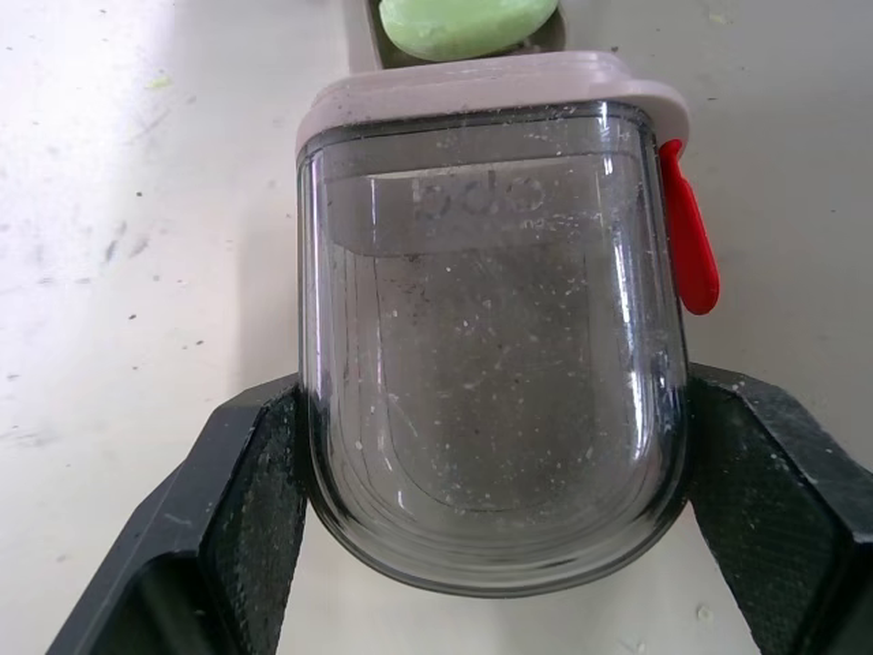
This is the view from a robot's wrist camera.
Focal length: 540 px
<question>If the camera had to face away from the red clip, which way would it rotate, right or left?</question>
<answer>Left</answer>
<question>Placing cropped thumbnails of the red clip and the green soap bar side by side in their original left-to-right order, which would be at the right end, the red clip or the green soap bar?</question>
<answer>The red clip</answer>
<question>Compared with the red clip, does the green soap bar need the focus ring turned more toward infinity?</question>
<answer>Yes</answer>
